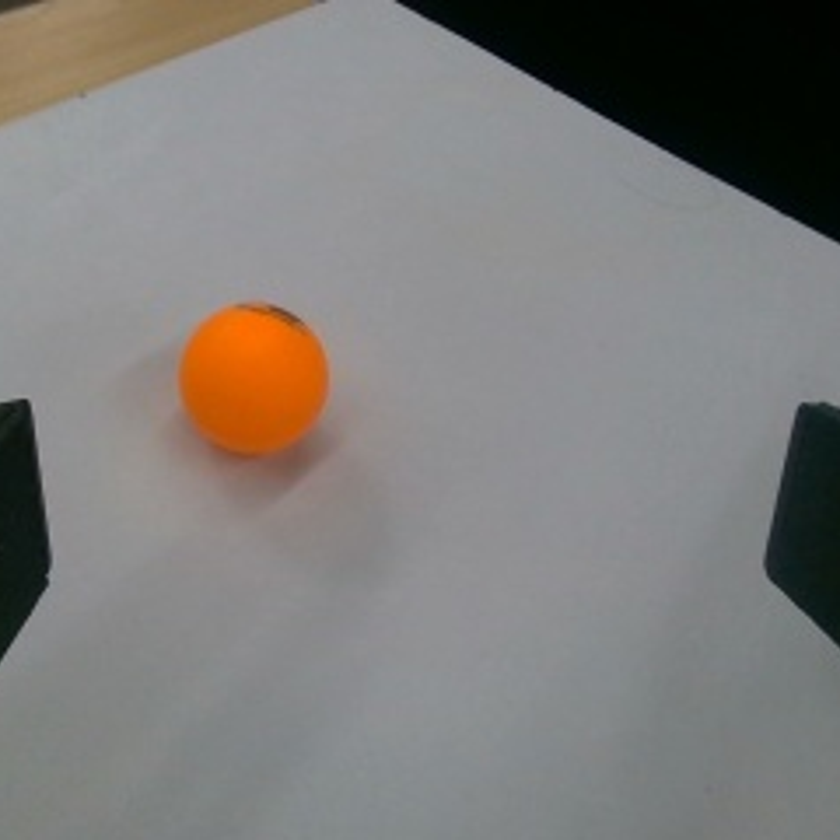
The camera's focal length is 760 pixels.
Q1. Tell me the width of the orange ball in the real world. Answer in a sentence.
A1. That'd be about 3.9 centimeters.

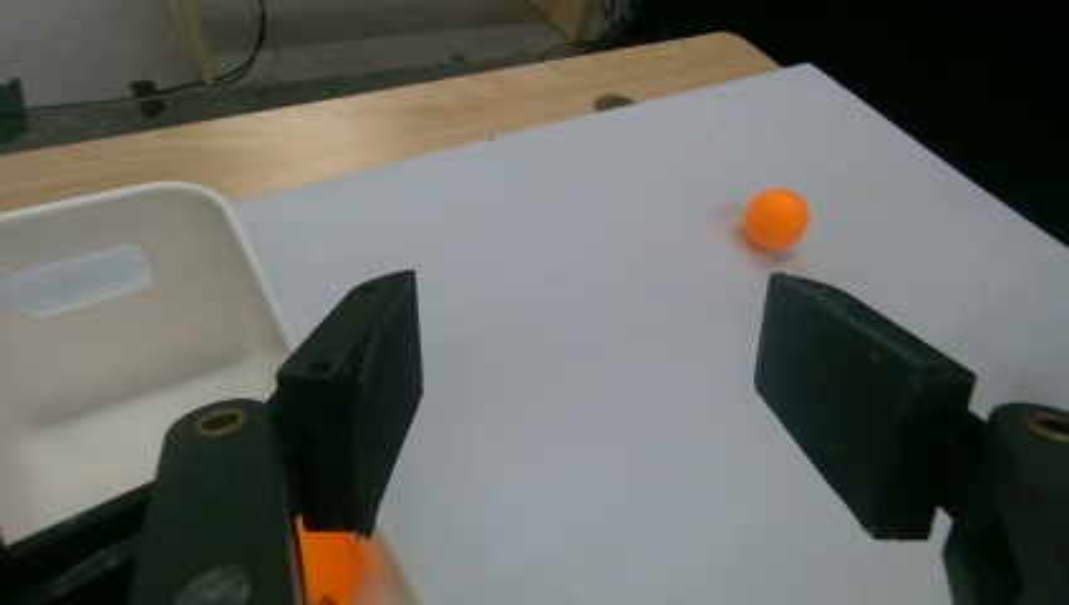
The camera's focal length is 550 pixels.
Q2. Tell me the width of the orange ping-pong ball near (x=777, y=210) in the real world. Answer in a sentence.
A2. That'd be about 3.9 centimeters.

